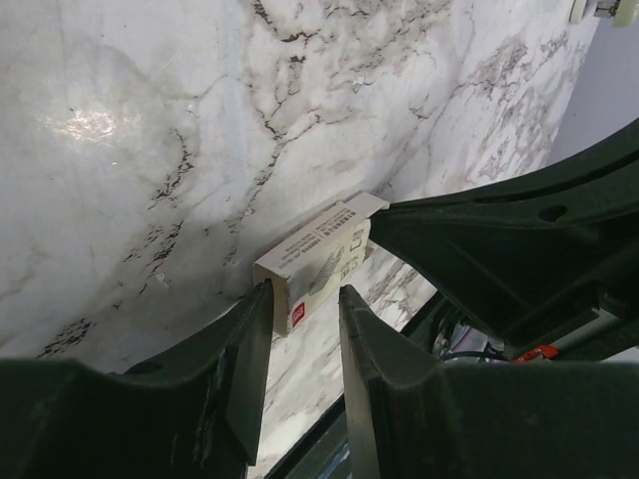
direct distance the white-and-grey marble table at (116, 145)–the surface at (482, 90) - 0.25 m
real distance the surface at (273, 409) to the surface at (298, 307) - 0.09 m
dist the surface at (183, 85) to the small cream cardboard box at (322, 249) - 0.08 m
